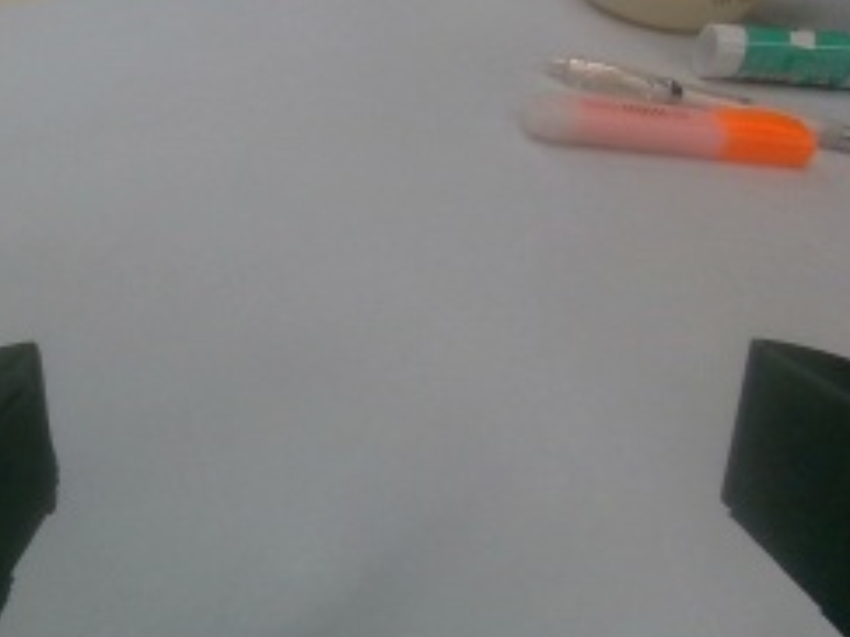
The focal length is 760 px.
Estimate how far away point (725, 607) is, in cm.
17.0
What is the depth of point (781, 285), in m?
0.26
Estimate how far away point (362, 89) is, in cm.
34.3
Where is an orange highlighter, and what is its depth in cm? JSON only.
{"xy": [732, 134], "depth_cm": 31.4}
